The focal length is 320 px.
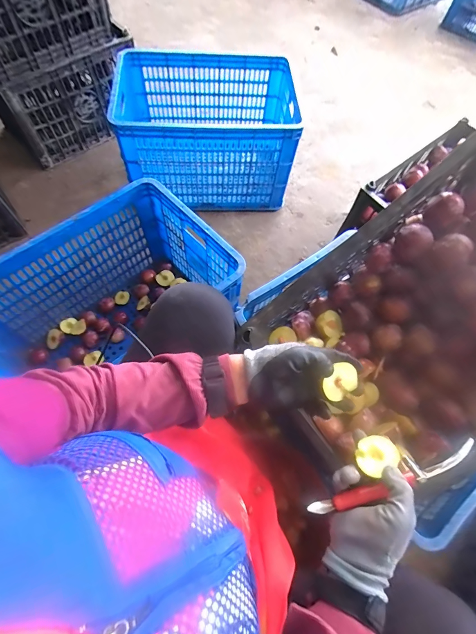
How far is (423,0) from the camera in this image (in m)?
1.55

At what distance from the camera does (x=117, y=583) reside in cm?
18.5

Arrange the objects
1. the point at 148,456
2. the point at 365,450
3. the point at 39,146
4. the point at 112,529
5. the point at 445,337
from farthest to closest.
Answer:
the point at 39,146 → the point at 445,337 → the point at 365,450 → the point at 148,456 → the point at 112,529

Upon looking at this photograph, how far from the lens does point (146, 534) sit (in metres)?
0.22

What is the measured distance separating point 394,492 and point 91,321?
2.726 feet

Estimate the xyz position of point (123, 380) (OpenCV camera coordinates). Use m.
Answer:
(-0.130, 0.072, 0.361)

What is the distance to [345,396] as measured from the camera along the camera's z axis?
41.7cm

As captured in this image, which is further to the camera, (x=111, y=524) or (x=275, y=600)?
(x=275, y=600)

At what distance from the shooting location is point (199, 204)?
1.17 m

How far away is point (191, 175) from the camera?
1.06 metres

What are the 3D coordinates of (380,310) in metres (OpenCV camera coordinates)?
(0.261, -0.011, 0.599)

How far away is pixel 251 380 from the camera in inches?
15.19

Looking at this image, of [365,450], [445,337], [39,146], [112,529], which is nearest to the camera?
[112,529]

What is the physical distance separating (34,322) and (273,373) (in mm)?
720

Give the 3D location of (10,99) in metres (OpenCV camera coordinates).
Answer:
(-0.595, -0.568, 0.855)

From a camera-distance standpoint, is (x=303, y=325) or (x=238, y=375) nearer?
(x=238, y=375)

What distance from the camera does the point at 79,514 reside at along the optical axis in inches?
7.82

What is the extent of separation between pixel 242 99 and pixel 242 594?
1349 millimetres

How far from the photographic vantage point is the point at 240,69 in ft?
3.47

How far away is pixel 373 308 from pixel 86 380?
1.649 ft

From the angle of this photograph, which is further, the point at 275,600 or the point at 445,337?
the point at 445,337

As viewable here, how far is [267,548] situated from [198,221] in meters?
0.63

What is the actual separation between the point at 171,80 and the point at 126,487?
1210 millimetres
